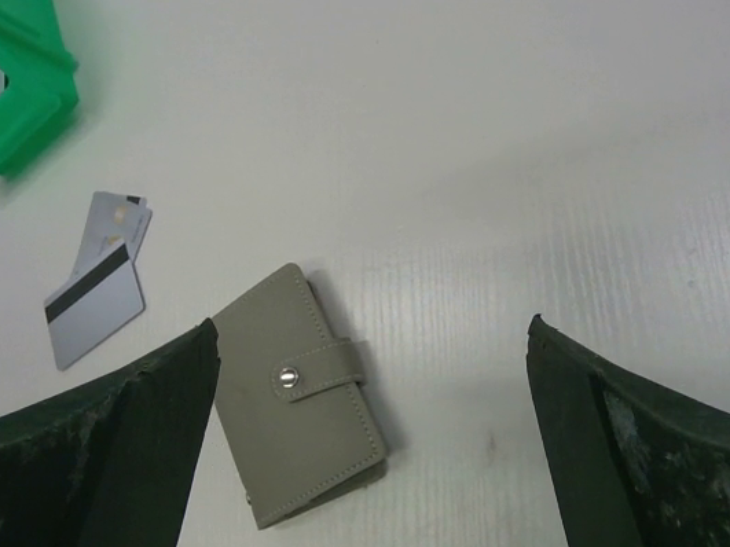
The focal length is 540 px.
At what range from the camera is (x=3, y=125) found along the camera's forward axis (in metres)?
0.376

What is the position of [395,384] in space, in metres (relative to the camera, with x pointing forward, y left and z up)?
(0.247, -0.014, -0.051)

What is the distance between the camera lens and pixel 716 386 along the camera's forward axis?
0.187 meters

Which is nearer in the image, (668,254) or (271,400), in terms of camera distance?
(668,254)

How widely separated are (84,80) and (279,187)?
0.215 metres

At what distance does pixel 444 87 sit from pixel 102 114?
0.259 metres

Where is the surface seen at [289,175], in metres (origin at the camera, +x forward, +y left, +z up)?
(0.297, 0.041, 0.054)

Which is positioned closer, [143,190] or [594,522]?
[594,522]

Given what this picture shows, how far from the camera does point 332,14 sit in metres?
0.302

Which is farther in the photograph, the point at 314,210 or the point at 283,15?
the point at 283,15

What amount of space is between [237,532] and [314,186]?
0.597 ft

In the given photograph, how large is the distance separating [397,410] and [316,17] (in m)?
0.221

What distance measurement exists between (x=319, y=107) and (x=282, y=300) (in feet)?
0.355

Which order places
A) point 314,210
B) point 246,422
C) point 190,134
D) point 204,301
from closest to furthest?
1. point 246,422
2. point 314,210
3. point 204,301
4. point 190,134

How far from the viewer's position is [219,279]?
309 millimetres

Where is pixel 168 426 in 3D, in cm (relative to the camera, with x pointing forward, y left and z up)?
(11.7, 4.2, -3.3)

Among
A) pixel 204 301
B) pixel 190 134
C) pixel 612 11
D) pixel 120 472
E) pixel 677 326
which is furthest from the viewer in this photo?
pixel 190 134

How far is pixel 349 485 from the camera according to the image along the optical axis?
9.85 inches

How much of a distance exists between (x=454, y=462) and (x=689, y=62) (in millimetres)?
191

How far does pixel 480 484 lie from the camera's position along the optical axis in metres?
0.222

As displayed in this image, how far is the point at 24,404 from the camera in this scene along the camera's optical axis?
37.5cm

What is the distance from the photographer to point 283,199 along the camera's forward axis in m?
0.296

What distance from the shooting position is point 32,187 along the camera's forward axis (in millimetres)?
414
